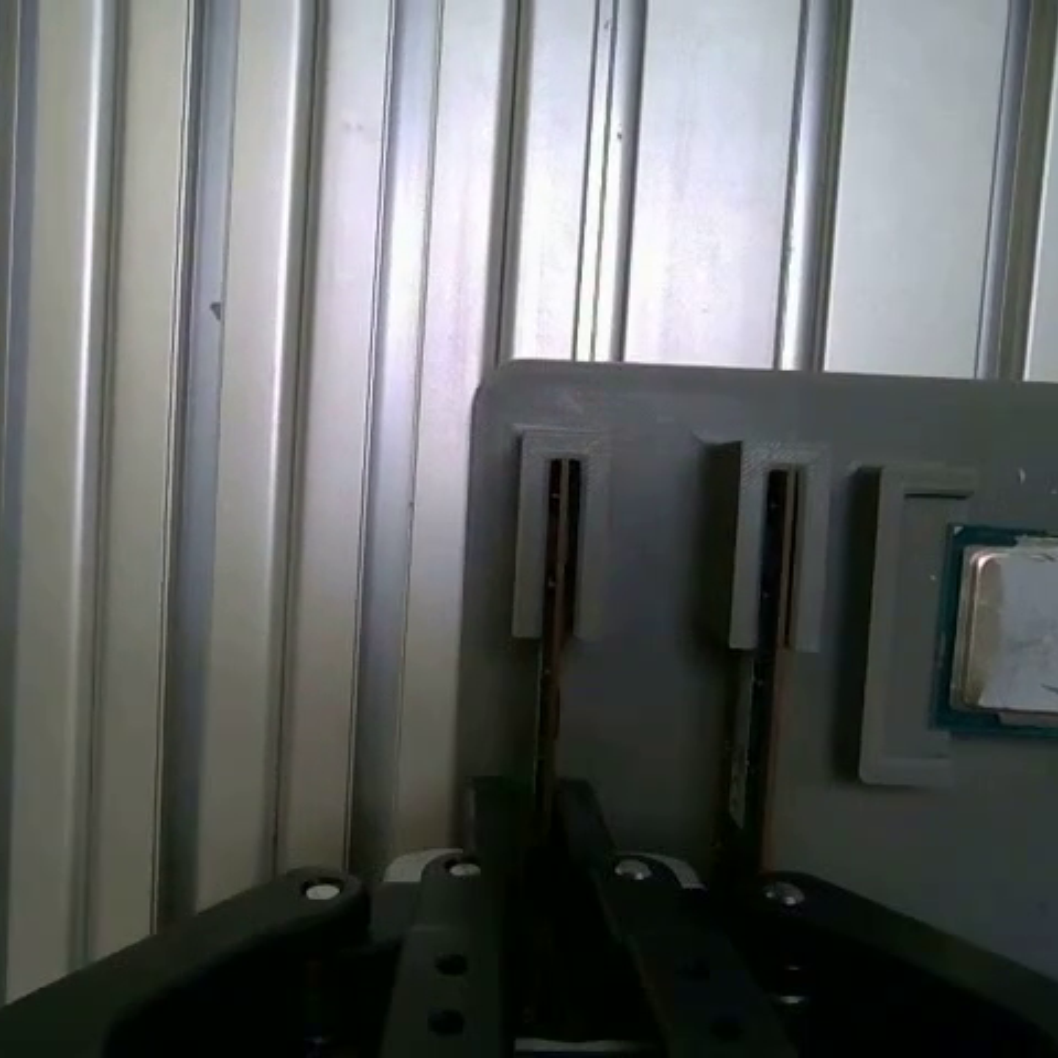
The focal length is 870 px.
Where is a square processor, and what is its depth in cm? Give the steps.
Location: (1043, 607)
Opposite edges: (1035, 733), (1053, 535)
Size in pixels = sqrt((1053 - 1035)**2 + (733 - 535)**2) = 199 px
Actual size ~ 3.5 cm
Depth = focal length * actual size / size in pixels = 870 * 3.5 / 199 = 15.3 cm
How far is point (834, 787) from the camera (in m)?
0.164
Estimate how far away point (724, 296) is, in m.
0.166
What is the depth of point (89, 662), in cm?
17.5
